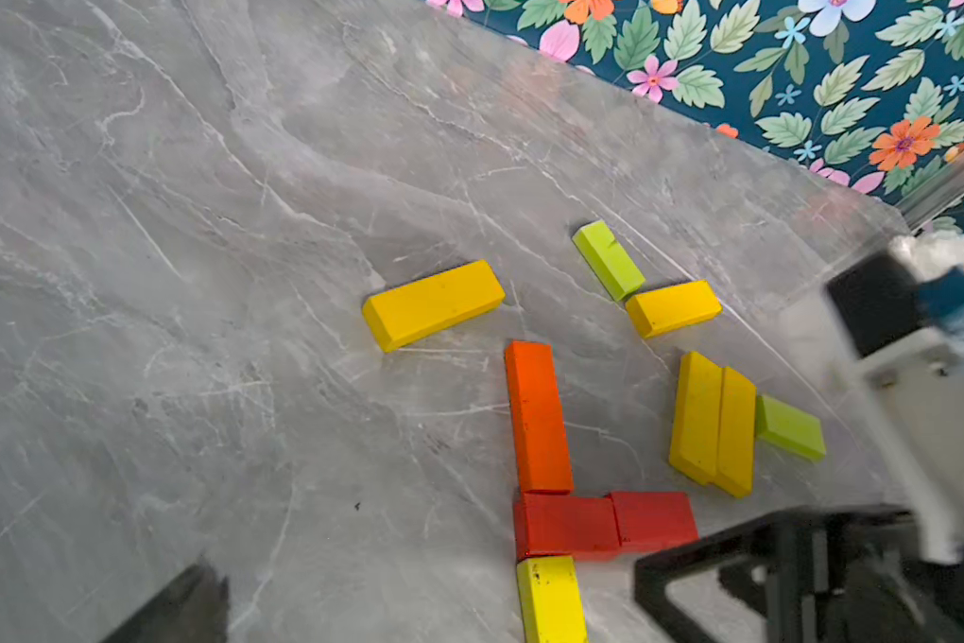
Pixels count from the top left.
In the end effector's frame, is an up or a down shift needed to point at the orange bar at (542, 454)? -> down
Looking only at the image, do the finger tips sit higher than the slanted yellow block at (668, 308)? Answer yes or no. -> no
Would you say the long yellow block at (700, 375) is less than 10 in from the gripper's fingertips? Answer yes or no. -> no
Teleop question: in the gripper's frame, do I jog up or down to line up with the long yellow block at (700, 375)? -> down
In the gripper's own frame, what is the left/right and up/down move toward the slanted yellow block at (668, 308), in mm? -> 96 mm right, then 185 mm down
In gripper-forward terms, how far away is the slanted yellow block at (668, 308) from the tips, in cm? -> 35.9 cm
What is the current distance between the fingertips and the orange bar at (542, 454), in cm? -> 28.3 cm
